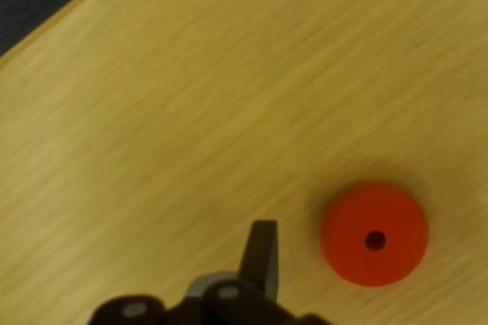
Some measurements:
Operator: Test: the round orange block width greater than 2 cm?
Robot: Yes.
